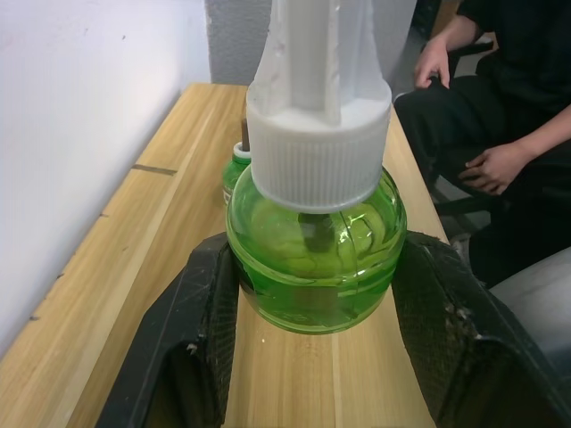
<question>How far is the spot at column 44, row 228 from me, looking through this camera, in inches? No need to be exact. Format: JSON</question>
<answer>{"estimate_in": 9}</answer>
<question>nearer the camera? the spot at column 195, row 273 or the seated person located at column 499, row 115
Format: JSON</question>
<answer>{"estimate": "spot at column 195, row 273"}</answer>
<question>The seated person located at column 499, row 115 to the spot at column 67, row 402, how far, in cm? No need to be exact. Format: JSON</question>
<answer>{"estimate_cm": 102}</answer>
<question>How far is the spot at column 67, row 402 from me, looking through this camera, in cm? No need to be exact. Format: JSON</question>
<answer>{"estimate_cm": 18}</answer>
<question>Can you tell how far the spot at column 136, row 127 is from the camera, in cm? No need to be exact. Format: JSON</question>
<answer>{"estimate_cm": 36}</answer>
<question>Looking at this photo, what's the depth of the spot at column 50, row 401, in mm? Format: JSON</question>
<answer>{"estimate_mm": 179}</answer>
